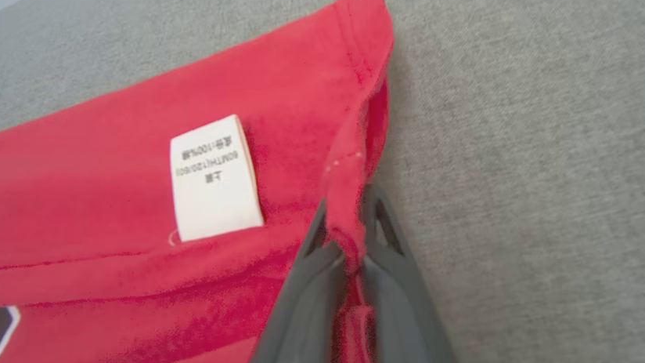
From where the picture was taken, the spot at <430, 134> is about 4.6 in away.
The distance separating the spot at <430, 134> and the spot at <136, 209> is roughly 4.0 in.
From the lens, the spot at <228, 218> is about 4.7 in away.
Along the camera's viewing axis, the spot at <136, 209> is 5.3 in out.
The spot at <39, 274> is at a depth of 5.4 in.
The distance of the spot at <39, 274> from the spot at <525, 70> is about 6.9 in.
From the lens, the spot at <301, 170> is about 4.8 in away.
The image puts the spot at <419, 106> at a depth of 4.9 in.
